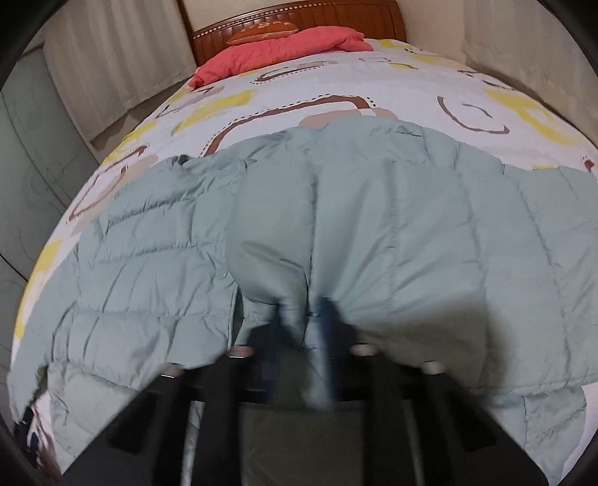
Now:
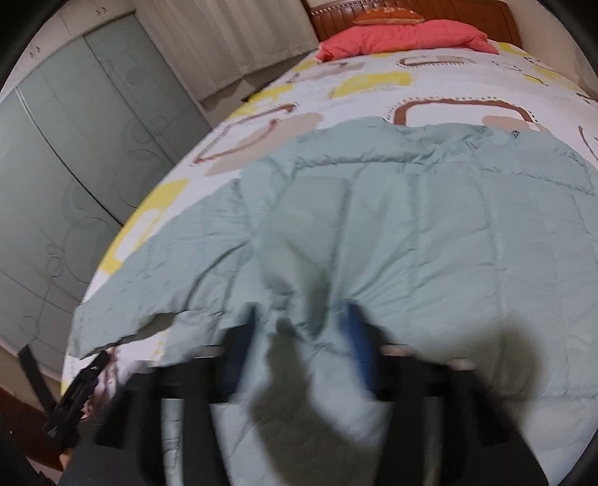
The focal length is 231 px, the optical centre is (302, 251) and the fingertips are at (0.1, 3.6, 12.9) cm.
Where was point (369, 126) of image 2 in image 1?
[159, 170]
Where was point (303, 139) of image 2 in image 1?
[117, 194]
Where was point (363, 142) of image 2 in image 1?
[146, 190]
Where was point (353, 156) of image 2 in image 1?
[139, 206]
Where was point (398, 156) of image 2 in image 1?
[168, 198]
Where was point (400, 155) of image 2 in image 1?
[169, 196]
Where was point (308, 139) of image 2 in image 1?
[120, 194]
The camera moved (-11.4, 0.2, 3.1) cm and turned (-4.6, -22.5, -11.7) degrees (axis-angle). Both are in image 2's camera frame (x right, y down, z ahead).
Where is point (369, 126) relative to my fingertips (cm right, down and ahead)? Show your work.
In image 1: (159, 170)
Lens distortion: too large to triangulate
Estimated depth ≈ 20.3 cm
Right of the camera ≈ 6.9 cm
Down from the camera ≈ -12.8 cm
From the fingertips = (right, down, depth) − fingertips = (6.9, -12.8, 20.3) − (0.1, 3.6, 12.9) = (6.8, -16.4, 7.4) cm
Would the fingertips close on that exact spot? no
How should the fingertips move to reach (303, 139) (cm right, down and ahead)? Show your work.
In image 1: (117, 194)
Lens distortion: too large to triangulate
Estimated depth ≈ 24.0 cm
Right of the camera ≈ 0.1 cm
Down from the camera ≈ -12.8 cm
From the fingertips = (right, down, depth) − fingertips = (0.1, -12.8, 24.0) − (0.1, 3.6, 12.9) = (0.0, -16.4, 11.1) cm
Would the fingertips close on that exact spot? no
